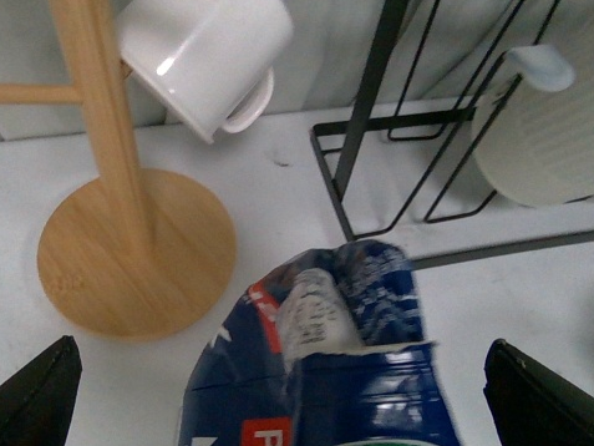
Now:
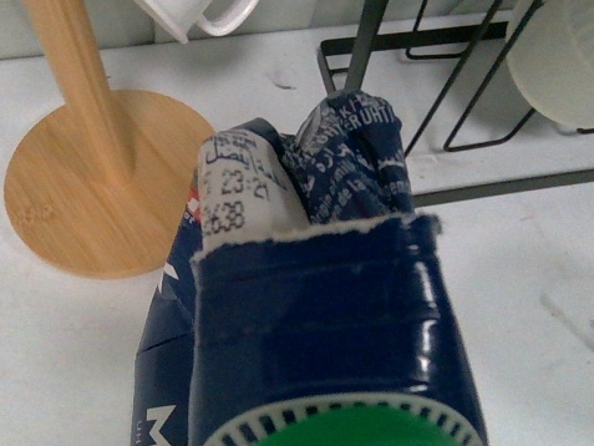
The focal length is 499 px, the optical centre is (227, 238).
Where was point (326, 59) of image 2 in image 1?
[318, 140]
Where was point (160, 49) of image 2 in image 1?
[169, 130]
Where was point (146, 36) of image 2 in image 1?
[157, 119]
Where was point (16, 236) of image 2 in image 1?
[47, 302]
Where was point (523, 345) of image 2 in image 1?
hidden
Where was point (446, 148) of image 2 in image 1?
[426, 220]
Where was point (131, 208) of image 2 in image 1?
[153, 277]
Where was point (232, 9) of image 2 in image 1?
[245, 110]
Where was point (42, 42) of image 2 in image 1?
[94, 146]
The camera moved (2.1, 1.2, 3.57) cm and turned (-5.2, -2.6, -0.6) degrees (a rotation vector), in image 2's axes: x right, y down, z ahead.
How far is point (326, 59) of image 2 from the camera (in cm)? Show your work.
Same point in image 1: (318, 140)
Lens distortion: small
With the camera's turn undone = (318, 140) rotated by (5.2, 2.6, 0.6) degrees = (345, 92)
Parallax in y = 92 - 59 = 33 px
Pixels from centre = 92 - 238 = -146 px
Depth = (focal length * move down - pixels from centre * move ahead) / parallax = (499 * 1.2 - (-146) * 3.57) / 33 = (598.8 - (-521.22)) / 33 = 1120.02 / 33 = 33.9 cm
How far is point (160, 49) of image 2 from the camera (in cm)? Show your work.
Same point in image 1: (169, 130)
Lens distortion: small
With the camera's turn undone = (169, 130) rotated by (5.2, 2.6, 0.6) degrees = (192, 82)
Parallax in y = 82 - 49 = 33 px
Pixels from centre = 82 - 238 = -156 px
Depth = (focal length * move down - pixels from centre * move ahead) / parallax = (499 * 1.2 - (-156) * 3.57) / 33 = (598.8 - (-556.92)) / 33 = 1155.72 / 33 = 35.0 cm
